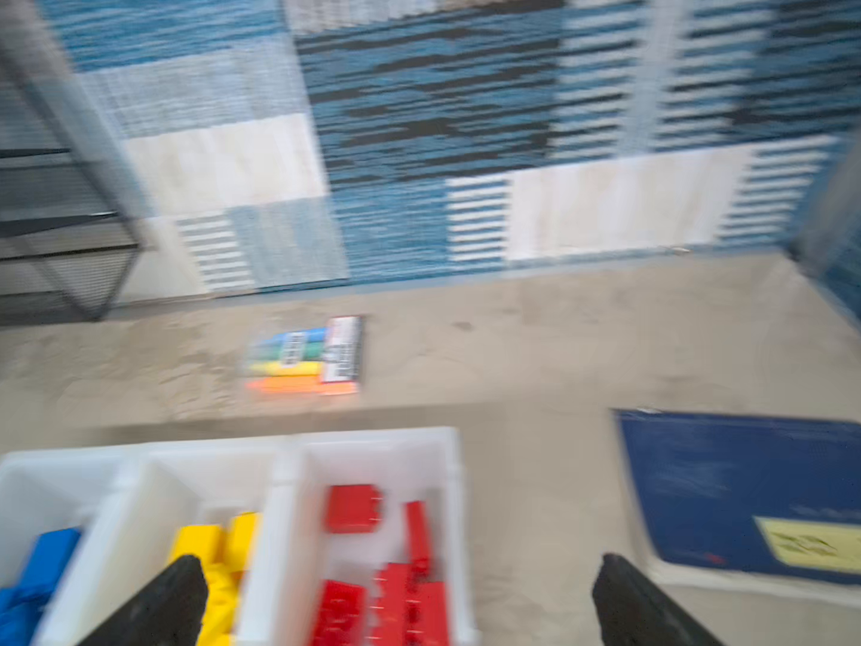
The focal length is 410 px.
<question>What's the left-right separation from the fingertips to the blue book located at (763, 497)? Reply in plain English.</question>
<answer>The left/right gap between the gripper fingers and the blue book located at (763, 497) measures 26.7 cm to the right.</answer>
<question>need to line the fingers up with the small yellow brick located at (198, 539), which way, left or right? Reply in plain English.</question>
<answer>The small yellow brick located at (198, 539) lies to the gripper's left.</answer>
<question>The blue book located at (763, 497) — how far ahead of the fingertips along the approach axis? Reply in plain English.</question>
<answer>Looking down the gripper's axis, the fingertips are behind the blue book located at (763, 497) by 15.4 cm.</answer>
<question>Along the line the hand is pointing, how far ahead of the fingertips does the small yellow brick located at (198, 539) lie? Reply in plain English.</question>
<answer>The forward offset of the small yellow brick located at (198, 539) from the gripper's fingertips along the approach axis is 15.4 cm.</answer>
